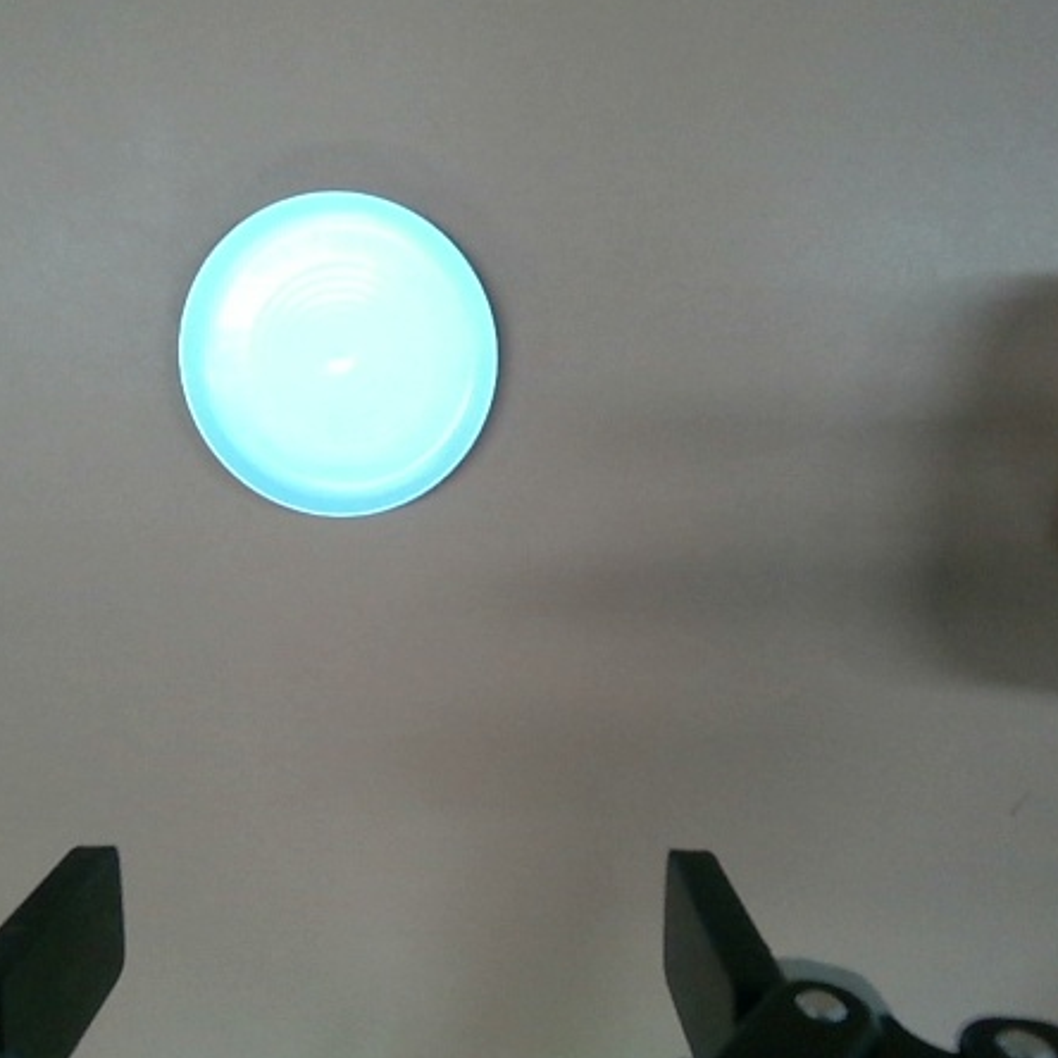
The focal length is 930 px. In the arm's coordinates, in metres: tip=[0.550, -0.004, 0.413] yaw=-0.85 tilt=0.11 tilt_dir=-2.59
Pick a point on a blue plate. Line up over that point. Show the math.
Blue plate: at (339, 356)
Going straight down, the gripper lands at: (446, 525)
Error right in the image ~ -0.062 m
Error up in the image ~ 0.104 m
Image right, in the arm's axes = (cos(yaw), sin(yaw)) = (cos(-0.85), sin(-0.85)) = (0.660, -0.751)
Image up, in the arm's axes = (-sin(yaw), cos(yaw)) = (0.751, 0.660)
Move = error right * image right + error up * image up = -0.062 * (0.660, -0.751) + 0.104 * (0.751, 0.660) = (0.037, 0.115) m
New position = tip + move = (0.550, -0.004) + (0.037, 0.115) = (0.587, 0.111) m
Length of the move = sqrt(0.037**2 + 0.115**2) = 0.121 m
Already lined up (within 0.02 m)? 0.121 >= 0.02, so no
